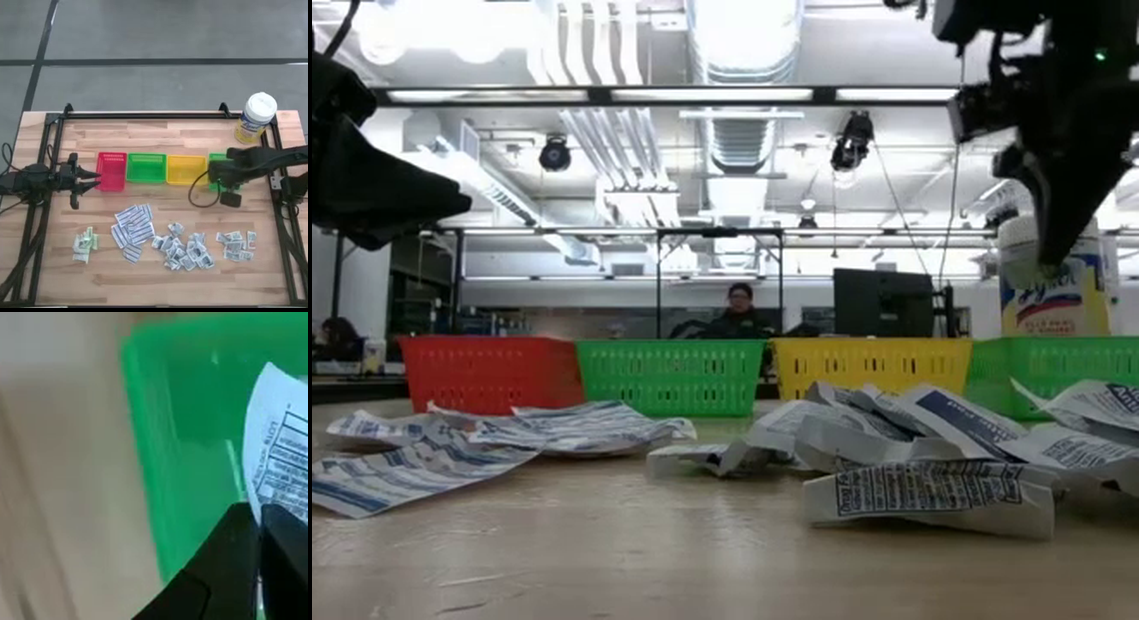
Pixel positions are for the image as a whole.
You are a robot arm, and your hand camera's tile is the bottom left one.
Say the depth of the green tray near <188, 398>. Approximately 21.1 cm
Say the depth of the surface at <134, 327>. Approximately 20.5 cm
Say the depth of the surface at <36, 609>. Approximately 23.0 cm
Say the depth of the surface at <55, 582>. Approximately 22.8 cm
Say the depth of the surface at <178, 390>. Approximately 21.1 cm
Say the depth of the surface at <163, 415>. Approximately 20.3 cm
